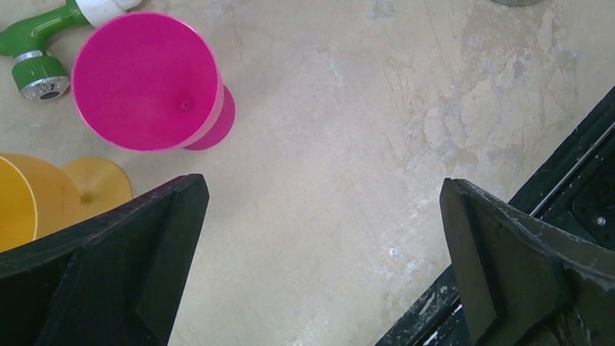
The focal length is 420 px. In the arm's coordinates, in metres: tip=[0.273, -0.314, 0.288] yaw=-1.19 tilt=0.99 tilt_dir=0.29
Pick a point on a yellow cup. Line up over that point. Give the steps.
Yellow cup: at (6, 198)
Where the gripper would land: (295, 180)
Gap right in the picture ≈ -0.208 m
Gap up in the picture ≈ -0.013 m
Picture right, in the arm's axes = (cos(yaw), sin(yaw)) = (cos(-1.19), sin(-1.19)) = (0.372, -0.928)
Picture up, in the arm's axes = (-sin(yaw), cos(yaw)) = (0.928, 0.372)
Move = gap right × picture right + gap up × picture up = -0.208 × (0.372, -0.928) + (-0.013) × (0.928, 0.372) = (-0.089, 0.188) m
Goal = tip + move = (0.273, -0.314) + (-0.089, 0.188) = (0.184, -0.126) m
Distance to move = √((-0.089)² + 0.188²) = 0.208 m
Already lined up (within 0.02 m)? 0.208 ≥ 0.02, so no
